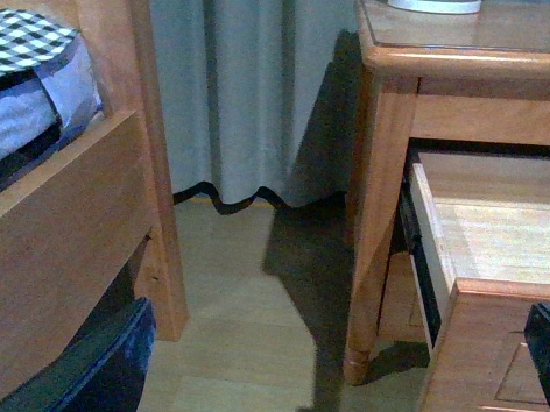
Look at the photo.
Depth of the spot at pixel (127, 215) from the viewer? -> ~0.550 m
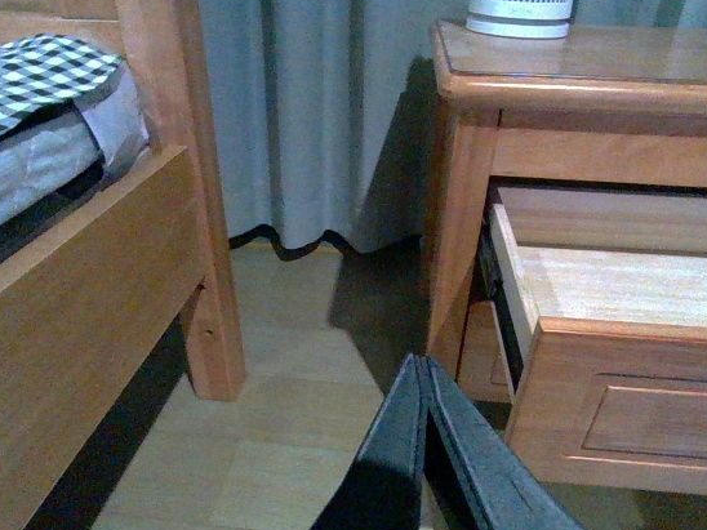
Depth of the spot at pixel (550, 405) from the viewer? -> ~0.281 m
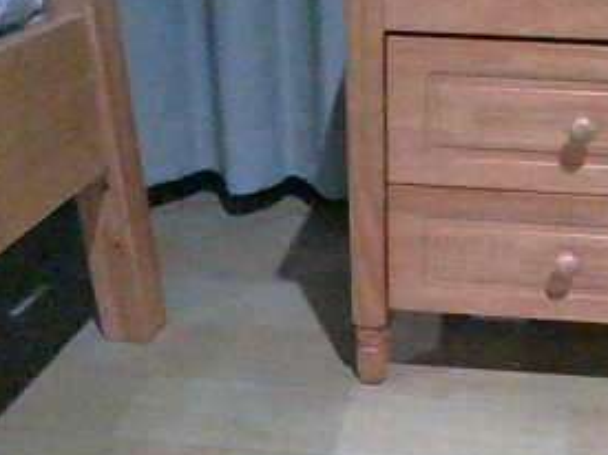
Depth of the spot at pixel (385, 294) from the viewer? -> ~0.926 m
